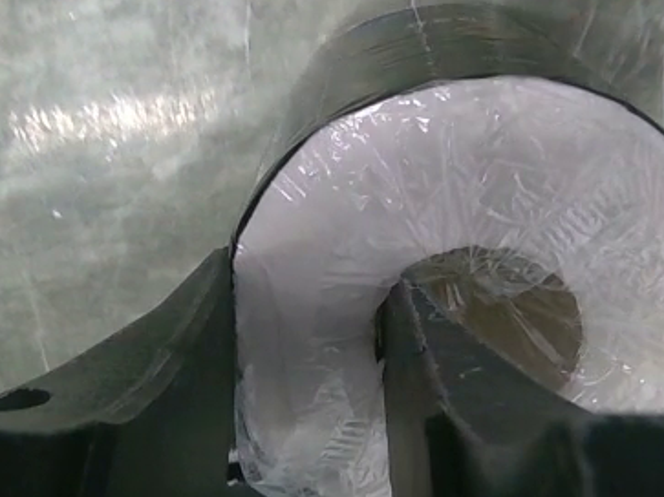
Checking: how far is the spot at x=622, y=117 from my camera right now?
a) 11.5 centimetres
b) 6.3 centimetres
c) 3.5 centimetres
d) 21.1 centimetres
a
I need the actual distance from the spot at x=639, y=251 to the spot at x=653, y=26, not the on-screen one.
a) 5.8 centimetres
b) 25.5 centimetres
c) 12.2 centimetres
c
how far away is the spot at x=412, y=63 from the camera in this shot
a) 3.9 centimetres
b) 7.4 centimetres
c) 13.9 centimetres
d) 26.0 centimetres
c
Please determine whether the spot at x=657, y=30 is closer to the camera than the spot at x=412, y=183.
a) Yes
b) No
b
